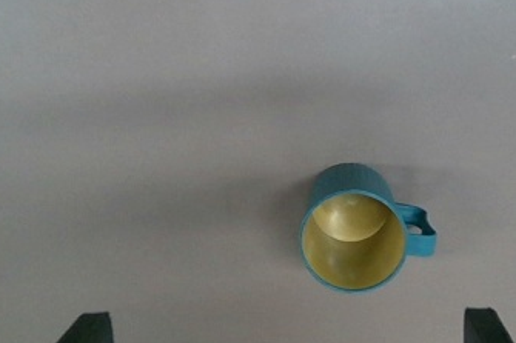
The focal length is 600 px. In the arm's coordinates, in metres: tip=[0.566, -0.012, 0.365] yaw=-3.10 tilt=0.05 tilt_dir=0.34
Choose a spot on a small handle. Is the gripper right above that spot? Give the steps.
Small handle: pixel (422, 240)
Where the gripper would land: (333, 116)
Error right in the picture ~ 0.070 m
Error up in the picture ~ -0.084 m
Picture right, in the arm's axes = (cos(yaw), sin(yaw)) = (cos(-3.10), sin(-3.10)) = (-0.999, -0.042)
Picture up, in the arm's axes = (-sin(yaw), cos(yaw)) = (0.042, -0.999)
Move = error right * picture right + error up * picture up = 0.070 * (-0.999, -0.042) + (-0.084) * (0.042, -0.999) = (-0.073, 0.081) m
New position = tip + move = (0.566, -0.012) + (-0.073, 0.081) = (0.493, 0.069) m
Length of the move = sqrt((-0.073)**2 + 0.081**2) = 0.109 m
Lined up (within 0.02 m)? 0.109 >= 0.02, so no
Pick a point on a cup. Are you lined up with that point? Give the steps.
Cup: pixel (361, 236)
Where the gripper would land: (333, 116)
Error right in the picture ~ 0.024 m
Error up in the picture ~ -0.108 m
Picture right, in the arm's axes = (cos(yaw), sin(yaw)) = (cos(-3.10), sin(-3.10)) = (-0.999, -0.042)
Picture up, in the arm's axes = (-sin(yaw), cos(yaw)) = (0.042, -0.999)
Move = error right * picture right + error up * picture up = 0.024 * (-0.999, -0.042) + (-0.108) * (0.042, -0.999) = (-0.029, 0.107) m
New position = tip + move = (0.566, -0.012) + (-0.029, 0.107) = (0.537, 0.095) m
Length of the move = sqrt((-0.029)**2 + 0.107**2) = 0.111 m
Lined up (within 0.02 m)? 0.111 >= 0.02, so no
